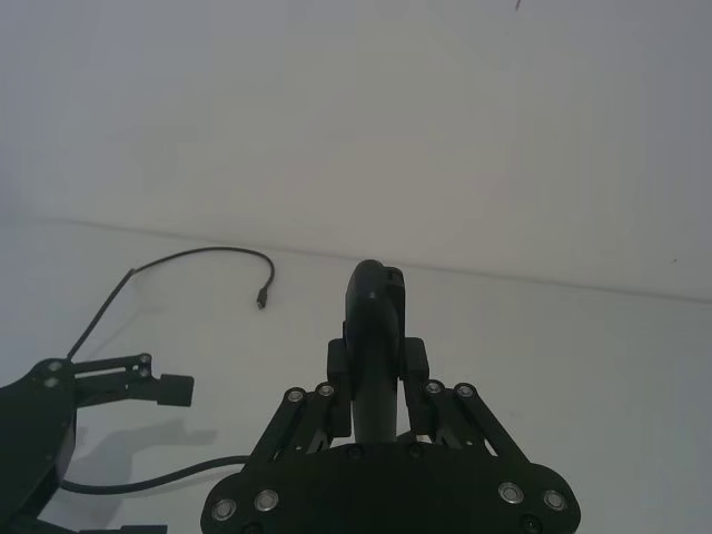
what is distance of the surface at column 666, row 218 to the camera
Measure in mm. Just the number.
531
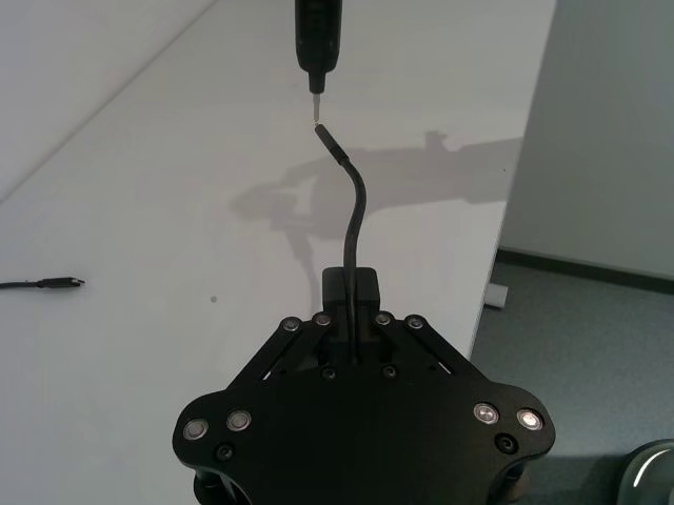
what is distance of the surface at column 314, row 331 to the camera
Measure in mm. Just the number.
147
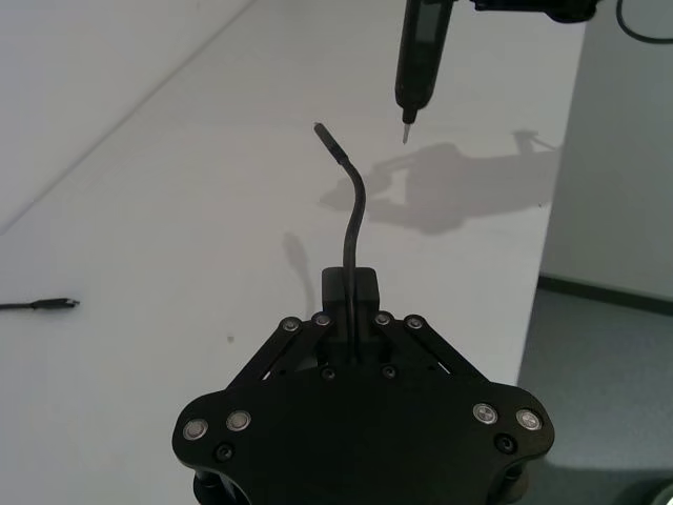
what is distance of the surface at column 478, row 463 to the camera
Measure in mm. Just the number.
90
